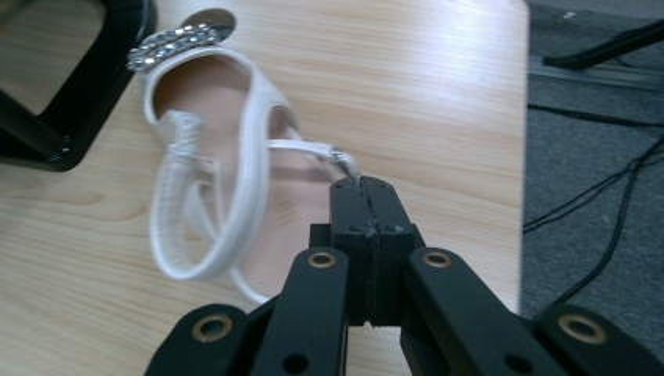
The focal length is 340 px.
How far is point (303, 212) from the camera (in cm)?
19.7
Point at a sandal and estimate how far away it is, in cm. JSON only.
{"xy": [227, 173], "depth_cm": 19.3}
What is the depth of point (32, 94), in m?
0.263
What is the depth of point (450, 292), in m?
0.063
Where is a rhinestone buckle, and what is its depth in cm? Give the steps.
Location: (166, 43)
Endpoints: (127, 62), (212, 27)
Span in pixels = √((212 - 127)² + (62 - 27)²) = 92 px
Physical span ≈ 5.7 cm
Distance = focal length × physical span / span in pixels = 340 × 5.7 / 92 = 21.1 cm
